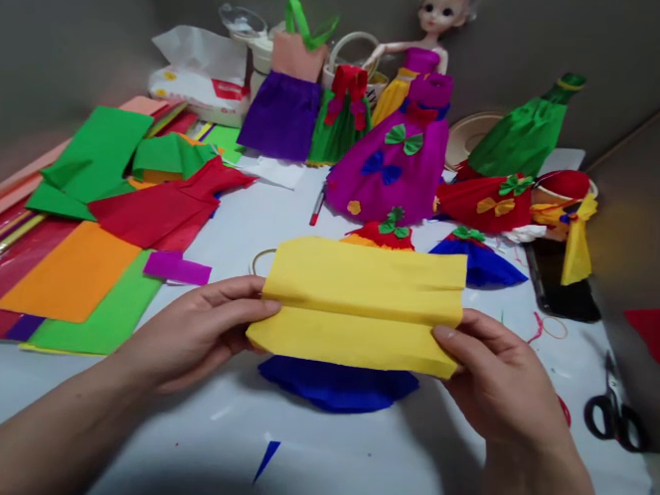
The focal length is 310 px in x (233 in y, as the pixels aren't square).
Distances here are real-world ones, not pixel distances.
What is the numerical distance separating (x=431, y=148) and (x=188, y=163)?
12.83 inches

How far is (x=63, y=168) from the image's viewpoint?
34.8 cm

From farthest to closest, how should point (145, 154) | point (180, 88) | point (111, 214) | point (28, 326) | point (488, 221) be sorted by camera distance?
point (180, 88)
point (488, 221)
point (145, 154)
point (111, 214)
point (28, 326)

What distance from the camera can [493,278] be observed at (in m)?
0.388

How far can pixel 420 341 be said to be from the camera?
0.220 metres

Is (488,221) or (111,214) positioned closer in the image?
(111,214)

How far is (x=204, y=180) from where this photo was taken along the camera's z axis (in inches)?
16.81

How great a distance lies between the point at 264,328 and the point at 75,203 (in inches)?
12.29

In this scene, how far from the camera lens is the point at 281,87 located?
0.441m

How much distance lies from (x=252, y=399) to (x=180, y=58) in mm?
643

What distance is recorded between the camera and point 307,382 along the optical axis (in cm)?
26.0

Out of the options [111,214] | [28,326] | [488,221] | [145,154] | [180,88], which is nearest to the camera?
[28,326]

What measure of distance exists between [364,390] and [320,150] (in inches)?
17.48

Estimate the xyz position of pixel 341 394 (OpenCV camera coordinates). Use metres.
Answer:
(0.010, 0.168, 0.262)

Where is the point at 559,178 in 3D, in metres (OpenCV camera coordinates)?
(0.363, -0.145, 0.490)

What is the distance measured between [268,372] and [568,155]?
63.8cm

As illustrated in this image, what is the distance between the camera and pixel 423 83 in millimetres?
332

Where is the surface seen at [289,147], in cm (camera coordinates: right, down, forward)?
(-6.5, -21.5, 50.8)

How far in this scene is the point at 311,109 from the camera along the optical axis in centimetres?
47.0

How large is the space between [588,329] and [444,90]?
1.420 feet

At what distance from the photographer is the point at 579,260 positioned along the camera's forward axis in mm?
435

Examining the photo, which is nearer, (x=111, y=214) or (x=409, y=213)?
(x=111, y=214)

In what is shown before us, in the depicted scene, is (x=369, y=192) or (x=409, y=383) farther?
(x=369, y=192)
